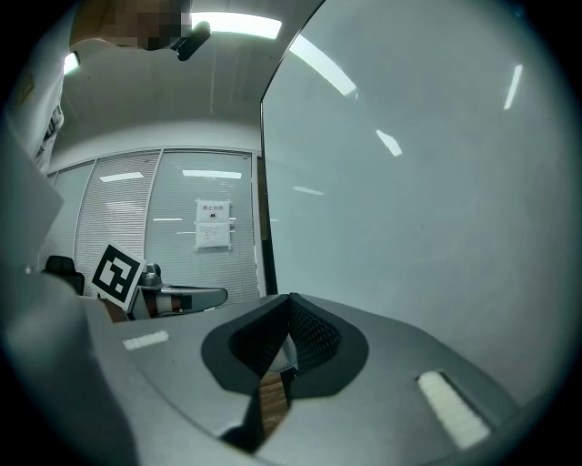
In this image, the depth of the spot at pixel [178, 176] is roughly 1110 millimeters.
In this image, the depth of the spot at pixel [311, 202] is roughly 193 millimeters.
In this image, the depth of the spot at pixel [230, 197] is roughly 1300 millimeters.
